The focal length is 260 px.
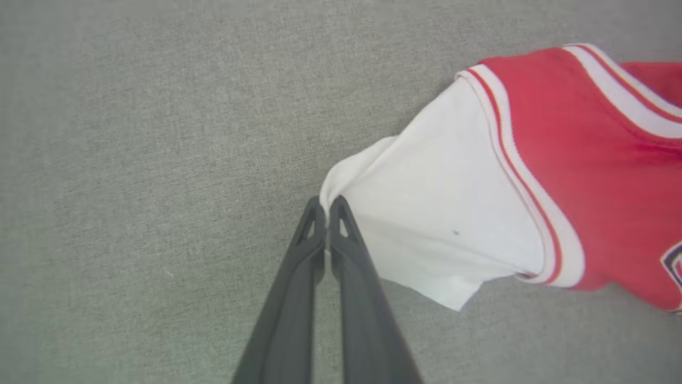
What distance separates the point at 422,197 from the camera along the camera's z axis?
0.449 feet

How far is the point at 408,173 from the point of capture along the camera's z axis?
0.453 ft

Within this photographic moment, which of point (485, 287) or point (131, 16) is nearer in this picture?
point (485, 287)

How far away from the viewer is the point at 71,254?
0.493 ft

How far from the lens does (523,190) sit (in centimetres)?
14.6

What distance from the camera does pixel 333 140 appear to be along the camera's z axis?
0.160m

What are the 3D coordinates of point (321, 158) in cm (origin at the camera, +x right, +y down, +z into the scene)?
(-1.1, -1.6, 15.8)

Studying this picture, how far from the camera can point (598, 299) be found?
0.153 m

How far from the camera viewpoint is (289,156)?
0.158 meters

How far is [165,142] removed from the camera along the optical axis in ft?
0.526

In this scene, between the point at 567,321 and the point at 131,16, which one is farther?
the point at 131,16

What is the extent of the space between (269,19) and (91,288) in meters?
0.204

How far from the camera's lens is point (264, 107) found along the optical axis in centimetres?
16.4

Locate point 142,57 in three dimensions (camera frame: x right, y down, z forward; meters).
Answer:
(-0.136, -0.087, 0.173)

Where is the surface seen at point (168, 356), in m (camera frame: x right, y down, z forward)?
(-0.097, 0.097, 0.142)

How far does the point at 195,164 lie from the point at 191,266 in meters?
0.060

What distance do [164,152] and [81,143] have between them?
0.061m

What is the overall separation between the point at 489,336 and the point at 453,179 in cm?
9.4

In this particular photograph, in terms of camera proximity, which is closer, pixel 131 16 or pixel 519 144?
pixel 519 144

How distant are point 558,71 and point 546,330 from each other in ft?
0.525

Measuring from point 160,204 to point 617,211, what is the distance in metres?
0.272
